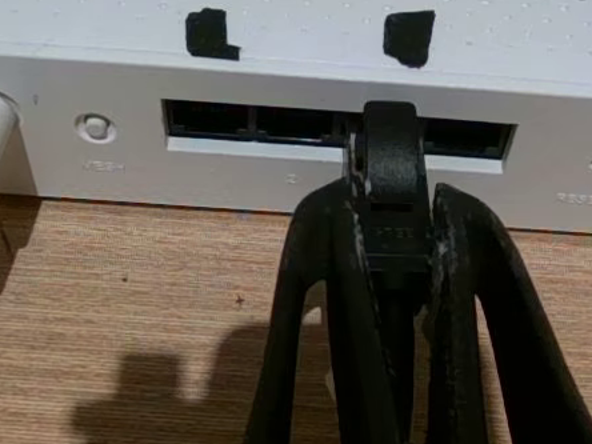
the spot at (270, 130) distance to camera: 16.0 cm.
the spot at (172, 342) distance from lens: 16.0 cm.
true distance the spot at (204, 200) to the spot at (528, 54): 6.8 cm.
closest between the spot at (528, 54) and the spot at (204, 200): The spot at (528, 54).
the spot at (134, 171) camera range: 16.7 cm.
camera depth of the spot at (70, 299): 16.5 cm.
